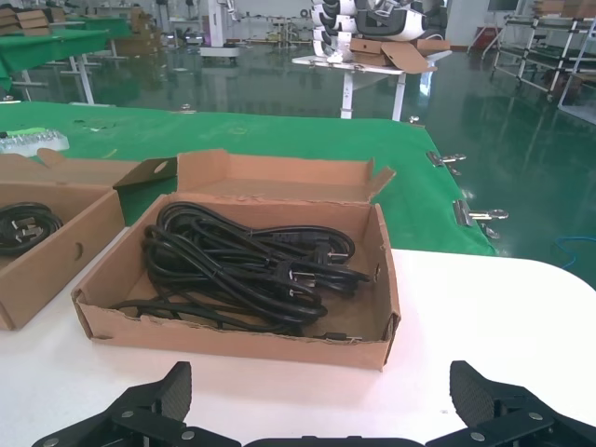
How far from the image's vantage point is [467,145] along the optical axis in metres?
2.66

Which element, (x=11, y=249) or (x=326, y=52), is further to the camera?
(x=326, y=52)

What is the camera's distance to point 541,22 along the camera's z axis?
3.70 meters

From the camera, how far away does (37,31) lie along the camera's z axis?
8.697 feet

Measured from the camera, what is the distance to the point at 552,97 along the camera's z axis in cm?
364.4

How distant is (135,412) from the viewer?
102mm

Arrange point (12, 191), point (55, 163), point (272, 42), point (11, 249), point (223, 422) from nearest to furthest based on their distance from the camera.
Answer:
point (223, 422) → point (11, 249) → point (12, 191) → point (55, 163) → point (272, 42)

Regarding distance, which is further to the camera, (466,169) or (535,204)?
(466,169)

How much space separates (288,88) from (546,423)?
4026 millimetres

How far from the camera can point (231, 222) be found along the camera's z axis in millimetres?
386

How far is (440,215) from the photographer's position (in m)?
0.49

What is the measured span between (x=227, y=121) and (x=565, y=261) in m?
1.52

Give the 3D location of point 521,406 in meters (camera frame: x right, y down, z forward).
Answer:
(0.064, 0.053, 0.105)

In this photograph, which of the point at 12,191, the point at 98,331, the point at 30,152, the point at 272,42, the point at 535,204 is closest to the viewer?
the point at 98,331

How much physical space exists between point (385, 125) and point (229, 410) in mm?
713

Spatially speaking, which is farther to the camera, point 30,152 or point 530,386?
point 30,152

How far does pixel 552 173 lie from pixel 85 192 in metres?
2.64

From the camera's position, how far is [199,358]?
0.28 metres

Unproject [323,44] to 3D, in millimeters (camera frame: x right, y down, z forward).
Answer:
(111, -847, 1699)

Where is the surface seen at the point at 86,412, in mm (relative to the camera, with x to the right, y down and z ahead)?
(-148, 129, 249)

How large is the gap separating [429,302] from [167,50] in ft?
20.36

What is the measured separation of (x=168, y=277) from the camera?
0.34 m

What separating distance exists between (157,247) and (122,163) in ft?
1.15
